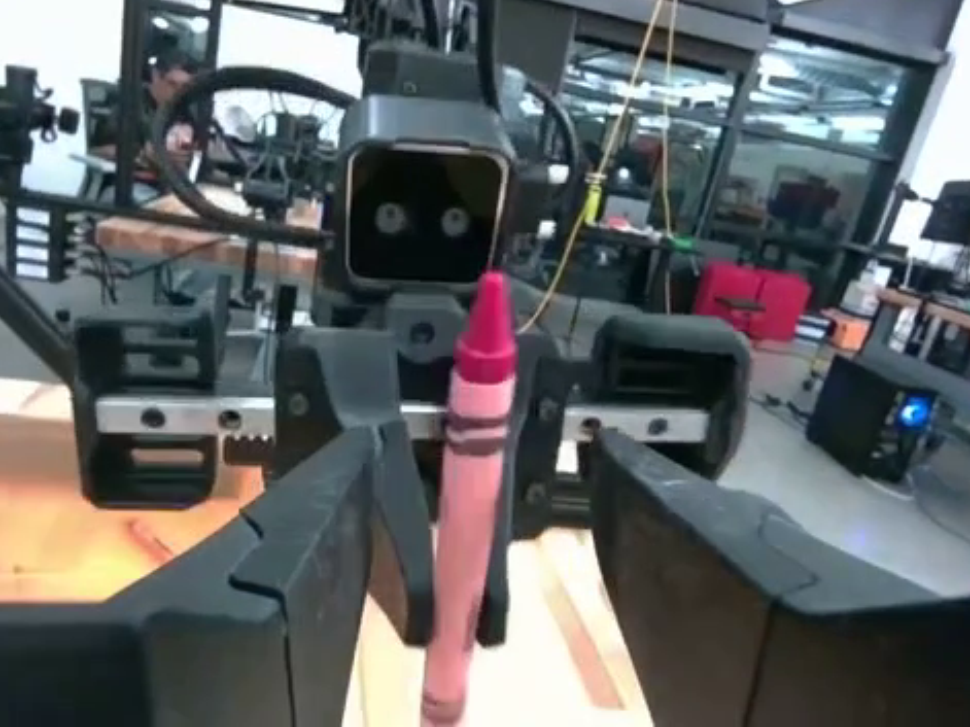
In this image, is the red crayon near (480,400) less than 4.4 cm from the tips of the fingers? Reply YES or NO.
YES

